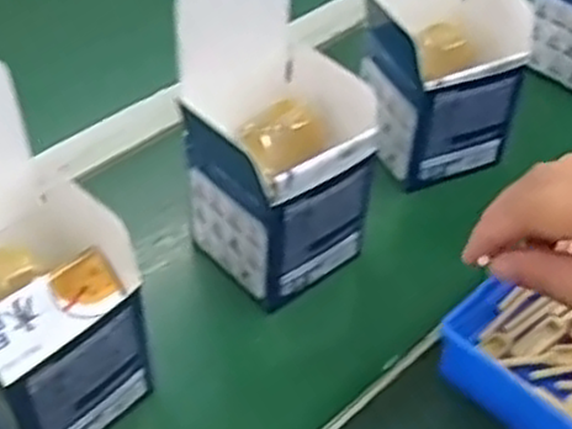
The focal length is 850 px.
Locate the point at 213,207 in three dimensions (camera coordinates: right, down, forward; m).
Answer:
(-0.044, -0.004, 0.515)

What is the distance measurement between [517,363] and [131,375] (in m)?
0.214

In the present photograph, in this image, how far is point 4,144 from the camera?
16.35 inches

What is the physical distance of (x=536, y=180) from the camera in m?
0.394

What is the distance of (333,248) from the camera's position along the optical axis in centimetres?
53.7

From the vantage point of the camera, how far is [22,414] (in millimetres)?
407

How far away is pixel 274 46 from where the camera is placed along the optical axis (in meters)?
0.500

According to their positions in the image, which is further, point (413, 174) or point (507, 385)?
point (413, 174)

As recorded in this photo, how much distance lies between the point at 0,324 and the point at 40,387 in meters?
0.037

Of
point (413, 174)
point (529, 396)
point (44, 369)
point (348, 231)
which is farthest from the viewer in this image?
point (413, 174)

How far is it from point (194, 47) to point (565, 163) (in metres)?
0.202

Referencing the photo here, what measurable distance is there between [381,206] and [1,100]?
0.295 metres

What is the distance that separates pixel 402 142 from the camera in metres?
0.585

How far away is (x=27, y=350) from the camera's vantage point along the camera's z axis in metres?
0.411

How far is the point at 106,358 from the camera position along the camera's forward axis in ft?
1.403

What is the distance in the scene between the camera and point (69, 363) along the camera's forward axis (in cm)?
40.4

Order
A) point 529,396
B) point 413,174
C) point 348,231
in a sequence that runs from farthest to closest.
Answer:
1. point 413,174
2. point 348,231
3. point 529,396

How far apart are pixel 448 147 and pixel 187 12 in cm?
21.7

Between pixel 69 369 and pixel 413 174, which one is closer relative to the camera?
pixel 69 369

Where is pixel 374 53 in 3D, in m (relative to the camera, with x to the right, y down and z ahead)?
(0.061, -0.111, 0.589)

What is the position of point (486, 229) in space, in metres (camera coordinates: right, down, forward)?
(0.094, 0.007, 0.403)

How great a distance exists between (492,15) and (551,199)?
260 mm
